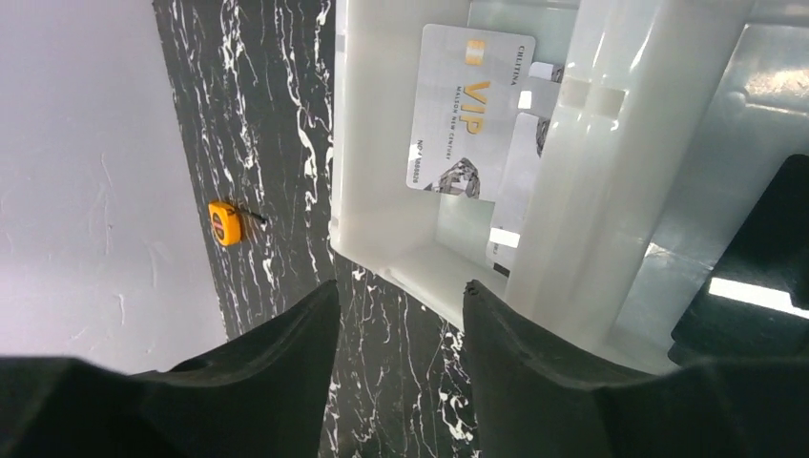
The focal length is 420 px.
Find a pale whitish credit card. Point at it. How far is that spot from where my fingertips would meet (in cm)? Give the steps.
Where the fingertips would meet: at (399, 286), depth ≈ 14.9 cm
Pale whitish credit card: at (476, 61), depth ≈ 20.3 cm
Ahead = object depth - fingertip depth = 20.3 - 14.9 = 5.4 cm
Right of the fingertips ≈ 3.7 cm
Down from the fingertips ≈ -10.4 cm
Total distance = √(ahead² + right² + down²) = √(5.4² + 3.7² + (-10.4)²) = 12.3 cm
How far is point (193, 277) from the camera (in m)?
0.738
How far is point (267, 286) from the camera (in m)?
0.549
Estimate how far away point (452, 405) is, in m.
0.319
